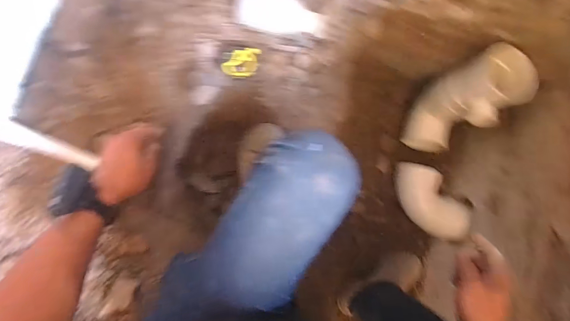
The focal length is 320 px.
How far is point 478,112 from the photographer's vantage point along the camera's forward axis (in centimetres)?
77.1

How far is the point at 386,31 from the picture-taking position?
0.754m

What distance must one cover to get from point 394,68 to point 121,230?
74.8 centimetres

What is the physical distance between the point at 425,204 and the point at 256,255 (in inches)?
26.56

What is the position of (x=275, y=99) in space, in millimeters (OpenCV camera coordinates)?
(-23, -144, 756)

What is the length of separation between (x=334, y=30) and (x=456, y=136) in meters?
0.527

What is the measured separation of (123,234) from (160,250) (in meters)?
0.086

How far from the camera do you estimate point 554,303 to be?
653mm

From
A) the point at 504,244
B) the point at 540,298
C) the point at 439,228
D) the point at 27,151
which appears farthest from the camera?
the point at 439,228

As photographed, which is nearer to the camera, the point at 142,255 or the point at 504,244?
the point at 142,255

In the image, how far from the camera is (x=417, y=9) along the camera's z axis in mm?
692

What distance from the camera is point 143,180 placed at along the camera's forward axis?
502mm

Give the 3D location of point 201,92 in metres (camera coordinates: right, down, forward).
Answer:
(-0.176, -0.143, 0.677)

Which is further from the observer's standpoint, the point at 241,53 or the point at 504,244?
the point at 504,244

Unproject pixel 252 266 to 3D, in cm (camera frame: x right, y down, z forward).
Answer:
(-4.2, 13.6, 41.2)

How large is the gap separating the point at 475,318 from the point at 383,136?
59.3 centimetres

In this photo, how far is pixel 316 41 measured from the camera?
27.42 inches

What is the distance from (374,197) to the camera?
1009 millimetres

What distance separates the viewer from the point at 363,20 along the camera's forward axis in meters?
0.721

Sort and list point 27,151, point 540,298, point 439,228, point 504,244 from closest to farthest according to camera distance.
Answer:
point 27,151, point 540,298, point 504,244, point 439,228

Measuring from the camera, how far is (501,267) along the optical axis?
0.468 metres

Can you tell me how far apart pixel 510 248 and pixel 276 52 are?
2.364 feet

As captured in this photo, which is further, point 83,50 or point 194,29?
point 194,29
